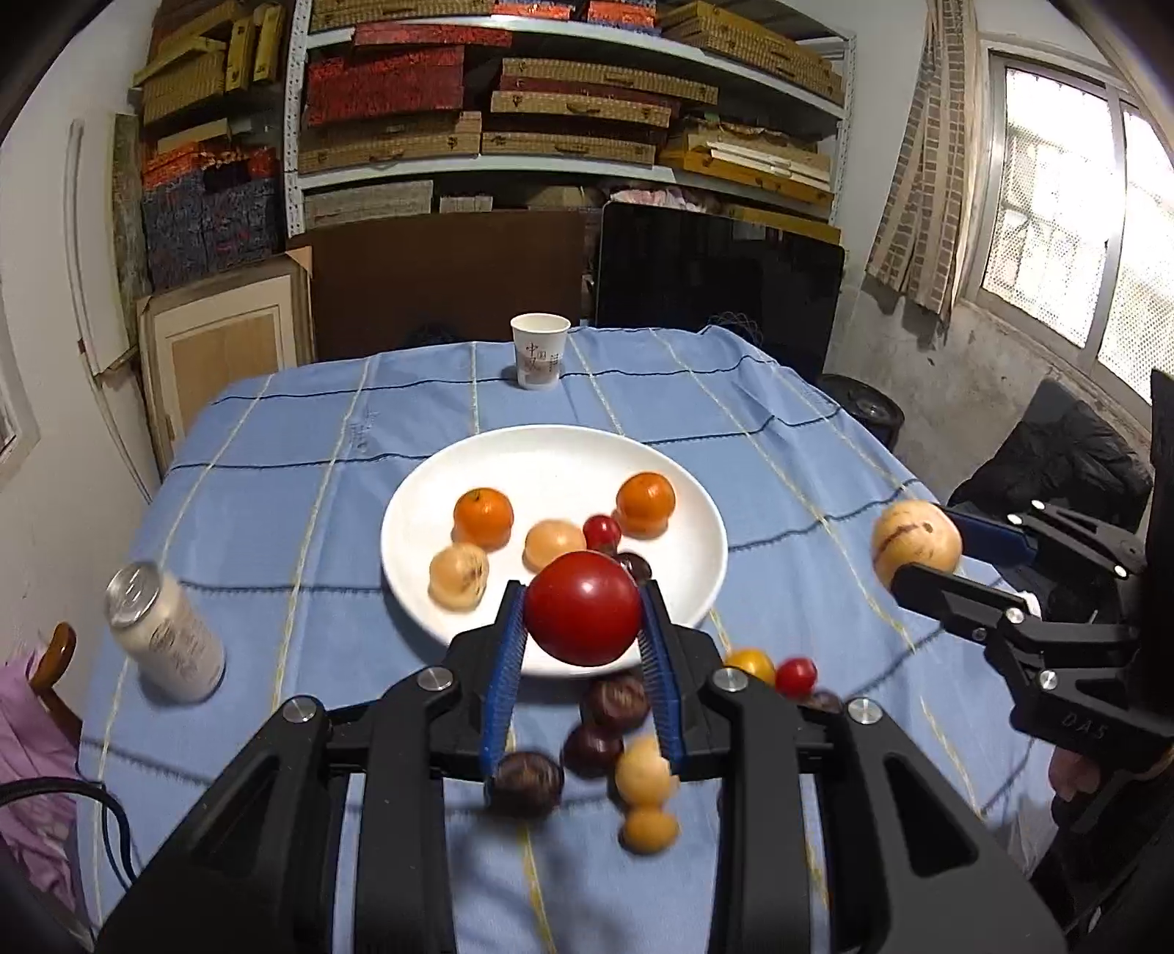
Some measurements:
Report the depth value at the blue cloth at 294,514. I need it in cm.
35.3
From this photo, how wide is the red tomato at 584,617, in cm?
2.9
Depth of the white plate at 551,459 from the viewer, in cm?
42.4
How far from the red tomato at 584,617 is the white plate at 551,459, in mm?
326
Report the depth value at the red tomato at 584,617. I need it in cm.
10.3
